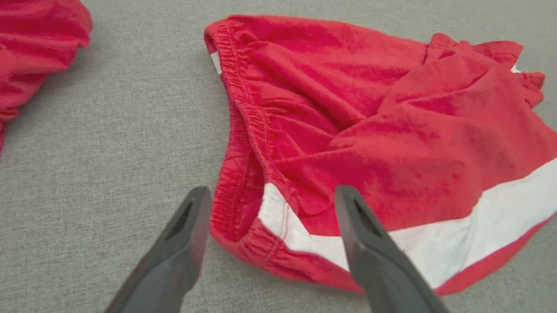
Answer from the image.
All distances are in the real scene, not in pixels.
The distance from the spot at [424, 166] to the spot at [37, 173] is 9.0 in.
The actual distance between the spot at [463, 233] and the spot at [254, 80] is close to 6.6 in.
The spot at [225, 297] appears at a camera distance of 6.5 in.
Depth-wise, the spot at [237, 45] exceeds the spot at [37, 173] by 2.0 in.
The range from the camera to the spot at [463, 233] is 6.8 in.
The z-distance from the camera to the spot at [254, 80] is 9.1 in.
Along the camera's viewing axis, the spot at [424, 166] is 6.7 in out.
